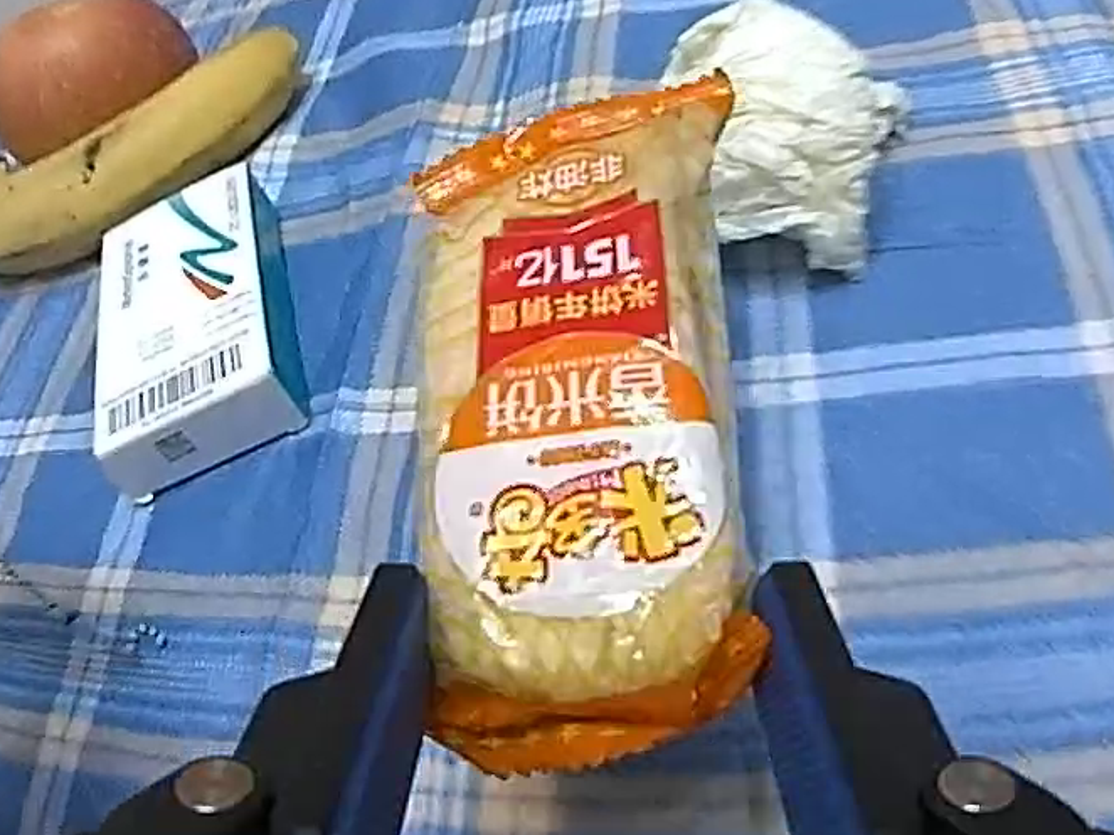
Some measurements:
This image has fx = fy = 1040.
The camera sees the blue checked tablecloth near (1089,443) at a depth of 6.8 in.
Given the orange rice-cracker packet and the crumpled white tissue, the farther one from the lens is the crumpled white tissue.
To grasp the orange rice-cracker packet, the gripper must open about 1.5 in.
